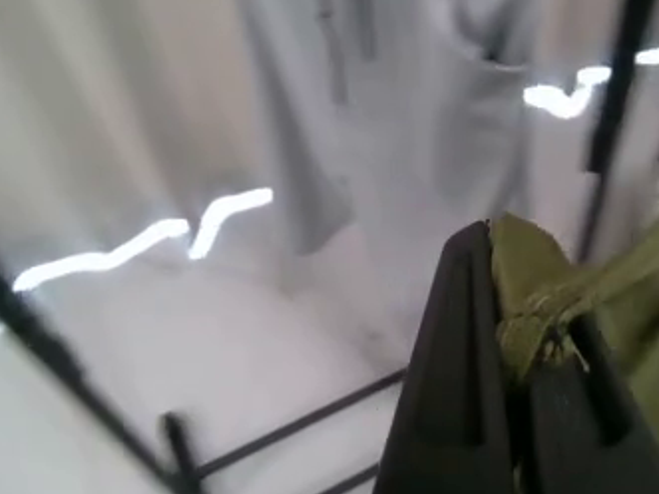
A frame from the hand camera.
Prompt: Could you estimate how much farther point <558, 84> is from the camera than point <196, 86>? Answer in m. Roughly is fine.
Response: 0.3 m

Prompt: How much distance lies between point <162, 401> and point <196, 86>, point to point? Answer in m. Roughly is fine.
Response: 0.6 m

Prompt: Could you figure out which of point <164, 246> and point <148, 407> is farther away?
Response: point <164, 246>

